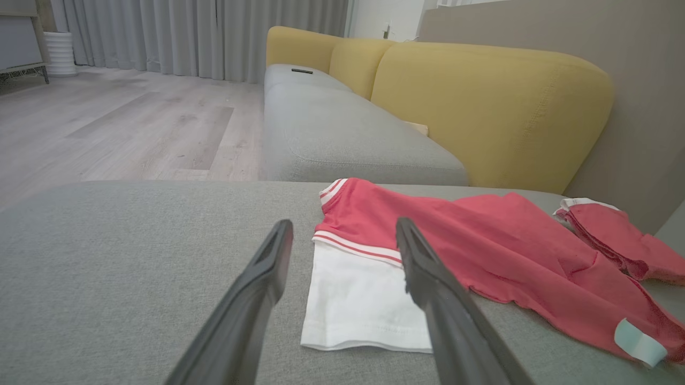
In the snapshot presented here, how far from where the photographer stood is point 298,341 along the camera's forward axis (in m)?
0.195

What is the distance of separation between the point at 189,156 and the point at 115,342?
1290 millimetres

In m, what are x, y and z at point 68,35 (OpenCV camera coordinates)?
(-2.435, -1.504, 2.137)

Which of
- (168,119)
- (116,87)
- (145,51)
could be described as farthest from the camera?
(145,51)

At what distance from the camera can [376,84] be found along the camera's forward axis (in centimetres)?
158.2

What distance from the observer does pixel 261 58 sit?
325.8 cm

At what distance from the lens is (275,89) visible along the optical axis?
4.492 feet

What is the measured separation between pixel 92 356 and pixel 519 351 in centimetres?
32.3

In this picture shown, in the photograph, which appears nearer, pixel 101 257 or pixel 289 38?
pixel 101 257

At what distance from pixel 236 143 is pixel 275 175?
0.959m

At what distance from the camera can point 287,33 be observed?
248.2 cm

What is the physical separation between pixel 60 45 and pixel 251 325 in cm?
347.4

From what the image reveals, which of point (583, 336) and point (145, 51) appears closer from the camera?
point (583, 336)

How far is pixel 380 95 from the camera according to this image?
1.514 meters

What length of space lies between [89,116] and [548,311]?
2246 mm

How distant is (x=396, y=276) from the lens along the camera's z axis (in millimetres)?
253

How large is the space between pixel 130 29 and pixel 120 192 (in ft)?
12.107

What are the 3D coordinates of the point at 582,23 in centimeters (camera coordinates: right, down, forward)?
(77.7, -58.7, 79.2)

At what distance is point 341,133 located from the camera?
2.439 ft

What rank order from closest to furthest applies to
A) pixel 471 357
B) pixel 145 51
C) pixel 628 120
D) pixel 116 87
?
pixel 471 357, pixel 628 120, pixel 116 87, pixel 145 51

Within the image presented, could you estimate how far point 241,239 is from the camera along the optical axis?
0.279 m

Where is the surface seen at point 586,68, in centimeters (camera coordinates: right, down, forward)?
(63.0, -35.3, 64.1)
